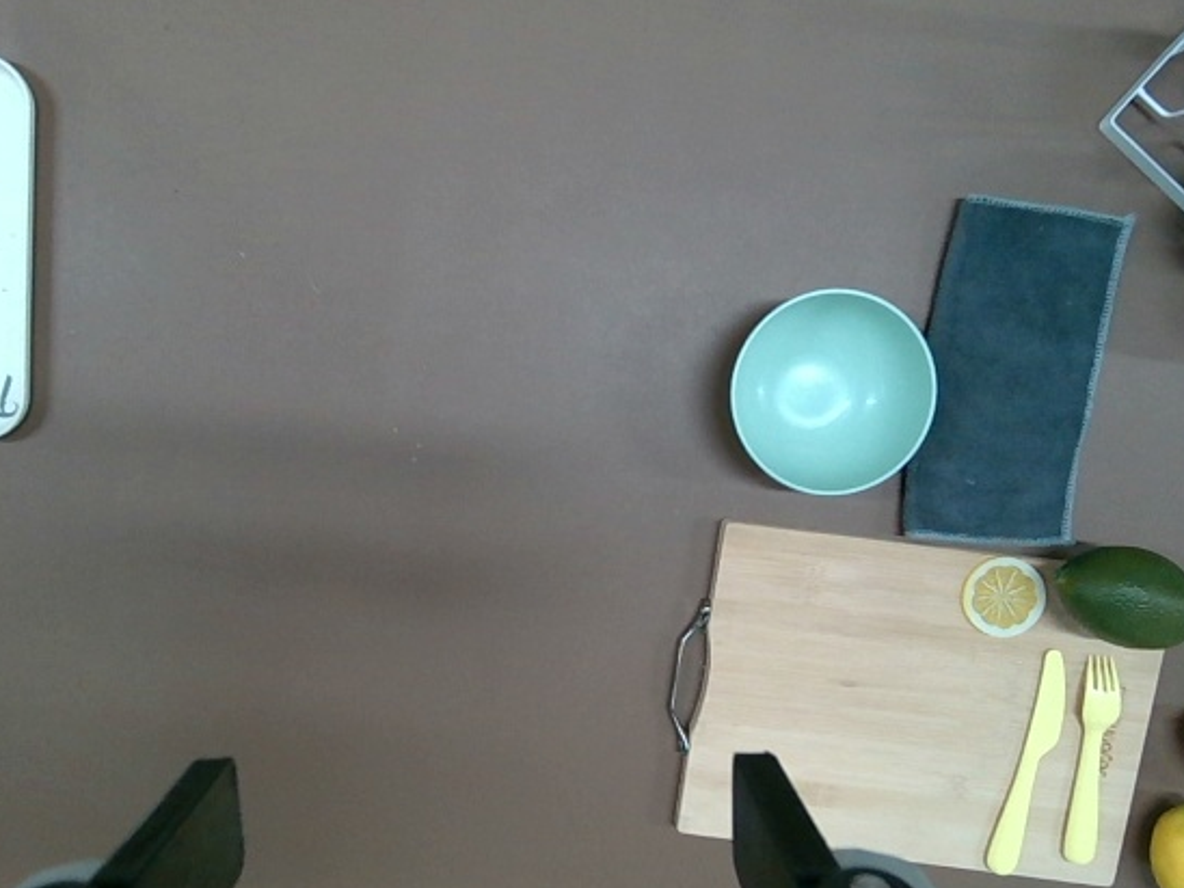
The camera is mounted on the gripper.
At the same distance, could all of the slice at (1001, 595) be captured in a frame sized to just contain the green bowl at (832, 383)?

yes

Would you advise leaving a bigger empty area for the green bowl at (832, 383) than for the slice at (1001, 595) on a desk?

yes

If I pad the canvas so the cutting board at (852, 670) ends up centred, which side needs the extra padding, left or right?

right

